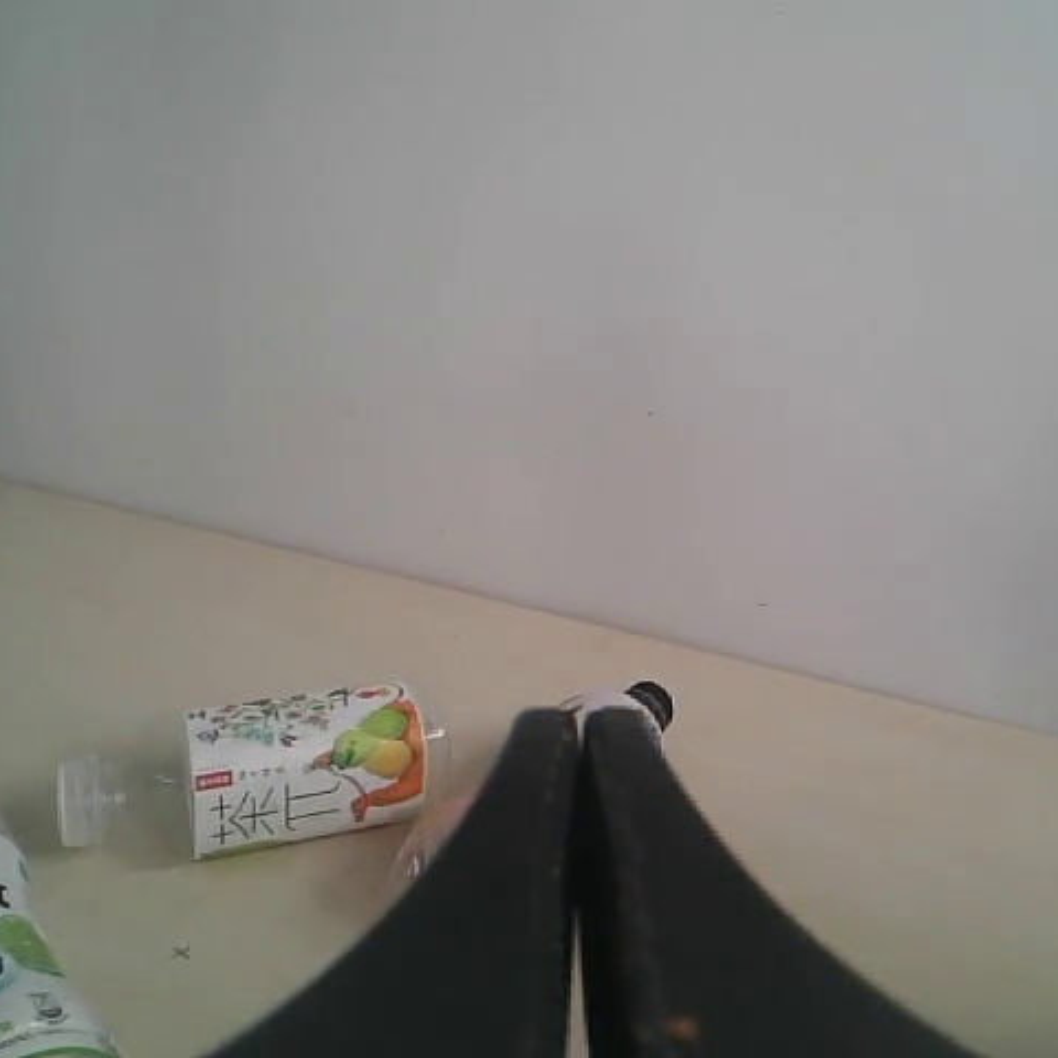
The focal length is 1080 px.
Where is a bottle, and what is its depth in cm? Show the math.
Position in the image: (261, 772)
Edges: (238, 705), (265, 845)
Size in the image = √((265 - 238)² + (845 - 705)²) = 143 px
Real size ≈ 6.8 cm
Distance from the camera = focal length · real size / size in the image = 1080 · 6.8 / 143 = 51.4 cm
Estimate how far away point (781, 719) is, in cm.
69.2
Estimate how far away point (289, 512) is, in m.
0.861
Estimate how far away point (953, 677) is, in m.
0.721
